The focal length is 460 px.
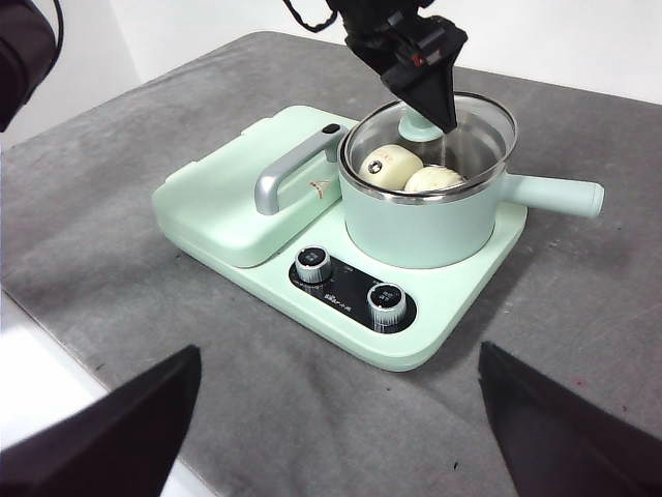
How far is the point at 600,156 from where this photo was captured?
2.045ft

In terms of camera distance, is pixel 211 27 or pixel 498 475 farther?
pixel 211 27

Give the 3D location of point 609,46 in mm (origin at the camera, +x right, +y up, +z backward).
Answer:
(405, 301, -701)

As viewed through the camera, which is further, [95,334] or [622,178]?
[622,178]

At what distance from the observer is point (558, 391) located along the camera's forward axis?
0.309 feet

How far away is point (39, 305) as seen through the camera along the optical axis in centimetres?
53.3

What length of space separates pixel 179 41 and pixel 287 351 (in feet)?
3.97

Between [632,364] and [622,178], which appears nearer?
[632,364]

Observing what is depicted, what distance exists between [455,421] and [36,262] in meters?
0.53

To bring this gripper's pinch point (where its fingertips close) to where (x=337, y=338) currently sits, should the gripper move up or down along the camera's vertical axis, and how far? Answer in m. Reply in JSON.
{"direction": "down", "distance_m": 0.050}

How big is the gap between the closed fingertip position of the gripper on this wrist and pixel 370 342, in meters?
0.27

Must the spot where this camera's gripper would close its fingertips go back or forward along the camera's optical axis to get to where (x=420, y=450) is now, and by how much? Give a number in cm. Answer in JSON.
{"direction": "forward", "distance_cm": 24.8}

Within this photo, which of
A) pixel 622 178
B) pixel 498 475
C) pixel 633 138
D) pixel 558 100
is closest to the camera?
pixel 498 475

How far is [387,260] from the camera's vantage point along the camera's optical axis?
1.462 feet

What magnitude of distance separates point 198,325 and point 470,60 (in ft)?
2.23

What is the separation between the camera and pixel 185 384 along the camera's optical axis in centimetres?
11.1

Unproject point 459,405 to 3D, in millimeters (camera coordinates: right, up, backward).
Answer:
(102, -134, -395)

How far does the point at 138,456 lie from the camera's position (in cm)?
9.2

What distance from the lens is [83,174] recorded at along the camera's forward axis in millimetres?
727

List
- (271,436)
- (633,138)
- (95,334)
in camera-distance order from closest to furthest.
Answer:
(271,436)
(95,334)
(633,138)

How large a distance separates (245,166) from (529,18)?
537 millimetres

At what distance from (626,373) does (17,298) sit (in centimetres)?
64.0

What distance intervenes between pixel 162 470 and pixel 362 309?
0.31 metres

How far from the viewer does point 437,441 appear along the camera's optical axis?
0.38 meters

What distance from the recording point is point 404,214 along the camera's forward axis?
39.8cm

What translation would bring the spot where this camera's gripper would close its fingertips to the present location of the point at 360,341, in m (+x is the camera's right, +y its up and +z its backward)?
(0.017, -0.049, -0.267)

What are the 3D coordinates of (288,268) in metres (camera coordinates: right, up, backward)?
(-0.050, -0.021, -0.456)
